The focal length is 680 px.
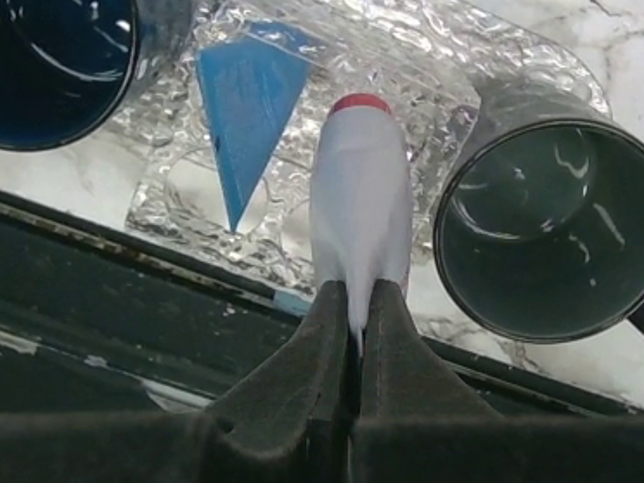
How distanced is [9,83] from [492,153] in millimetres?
207

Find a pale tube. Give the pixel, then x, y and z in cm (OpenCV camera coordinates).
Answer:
(359, 196), at (1.0, -1.1, 17.0)

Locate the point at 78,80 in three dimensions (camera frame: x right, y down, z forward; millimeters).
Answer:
(-105, -70, 302)

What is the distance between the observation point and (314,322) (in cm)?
11.8

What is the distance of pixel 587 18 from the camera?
29.3 centimetres

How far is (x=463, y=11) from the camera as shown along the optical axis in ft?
0.969

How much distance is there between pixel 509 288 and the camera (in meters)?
0.280

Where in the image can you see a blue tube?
(248, 108)

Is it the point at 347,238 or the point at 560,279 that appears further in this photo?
the point at 560,279

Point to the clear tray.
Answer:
(374, 49)

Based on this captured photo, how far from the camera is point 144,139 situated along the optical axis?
1.091 feet

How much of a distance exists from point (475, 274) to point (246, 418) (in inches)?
8.27

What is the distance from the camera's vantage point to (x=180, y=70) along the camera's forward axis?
317 millimetres

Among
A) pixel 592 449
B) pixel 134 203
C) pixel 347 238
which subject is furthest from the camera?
pixel 134 203

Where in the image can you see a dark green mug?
(554, 231)

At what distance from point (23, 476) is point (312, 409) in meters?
0.051

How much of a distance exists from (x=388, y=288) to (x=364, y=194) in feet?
0.141

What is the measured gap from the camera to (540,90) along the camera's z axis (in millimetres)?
280

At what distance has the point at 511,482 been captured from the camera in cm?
3.2

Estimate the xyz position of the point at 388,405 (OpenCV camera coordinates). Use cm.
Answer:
(0.8, 2.0, 8.2)

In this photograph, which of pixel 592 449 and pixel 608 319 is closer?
pixel 592 449
